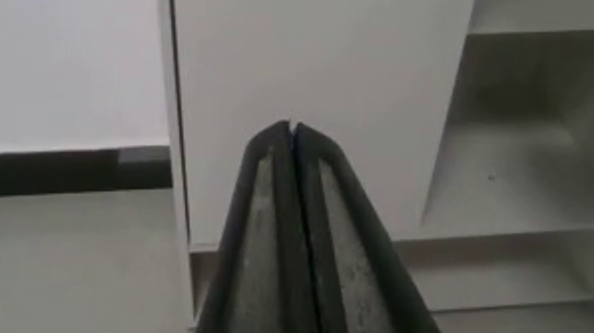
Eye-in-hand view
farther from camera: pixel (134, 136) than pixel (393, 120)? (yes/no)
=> yes
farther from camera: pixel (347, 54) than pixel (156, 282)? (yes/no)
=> no
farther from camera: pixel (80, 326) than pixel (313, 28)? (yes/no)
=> yes
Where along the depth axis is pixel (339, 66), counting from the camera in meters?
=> 0.518
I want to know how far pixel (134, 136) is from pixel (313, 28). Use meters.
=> 0.391
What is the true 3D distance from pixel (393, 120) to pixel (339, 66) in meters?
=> 0.075
